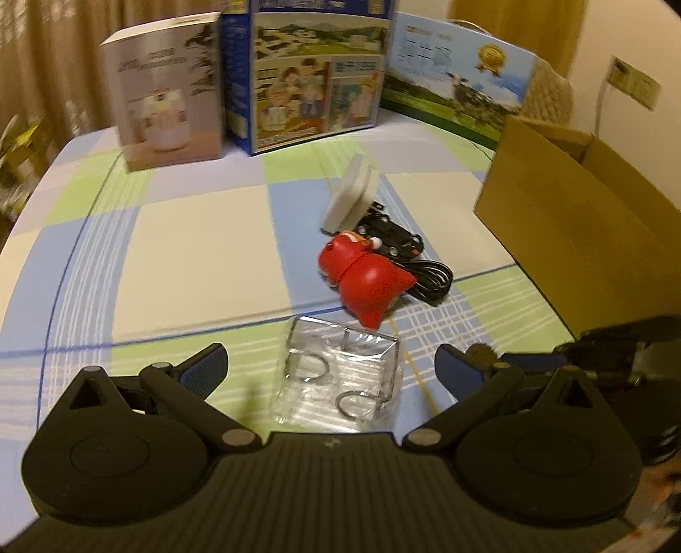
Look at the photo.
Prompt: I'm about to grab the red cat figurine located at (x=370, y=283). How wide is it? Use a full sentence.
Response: The red cat figurine located at (x=370, y=283) is roughly 4.3 cm across.

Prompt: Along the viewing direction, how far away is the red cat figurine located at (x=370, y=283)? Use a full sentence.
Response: The estimated depth of the red cat figurine located at (x=370, y=283) from the camera is 22.1 cm.

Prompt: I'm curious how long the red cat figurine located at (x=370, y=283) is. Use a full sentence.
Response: The estimate for the length of the red cat figurine located at (x=370, y=283) is 6.6 cm.

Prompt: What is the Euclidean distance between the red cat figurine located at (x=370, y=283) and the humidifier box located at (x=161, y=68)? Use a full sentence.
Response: The vector from the red cat figurine located at (x=370, y=283) to the humidifier box located at (x=161, y=68) has a length of 32.0 cm.

